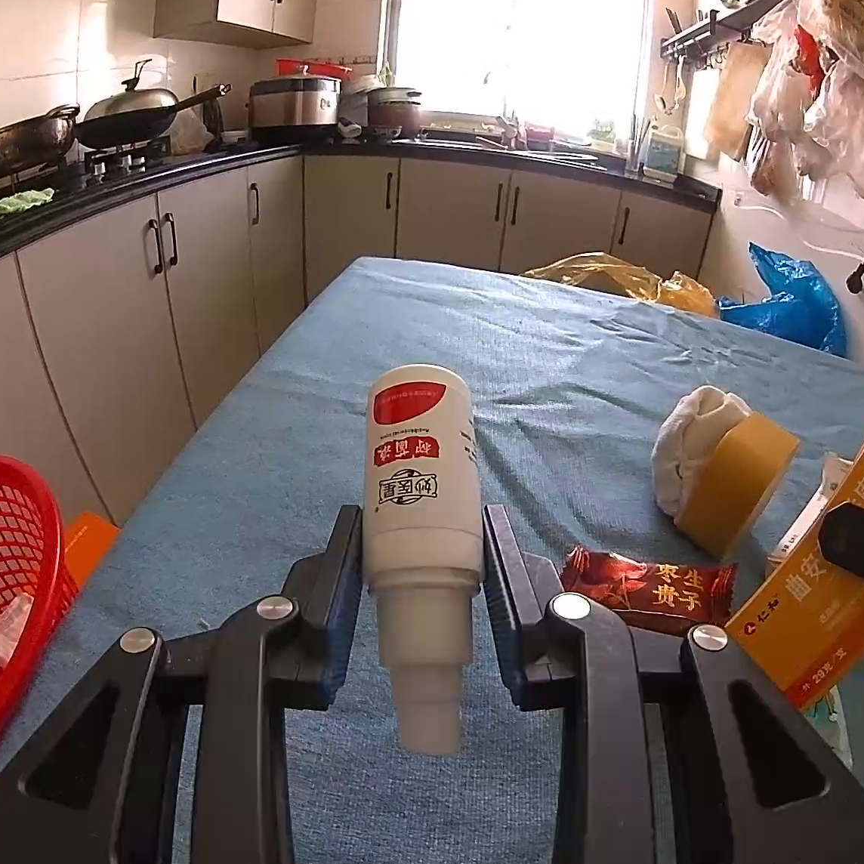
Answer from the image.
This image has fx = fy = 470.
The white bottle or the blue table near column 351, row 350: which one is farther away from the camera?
The blue table.

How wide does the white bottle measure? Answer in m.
0.027 m.

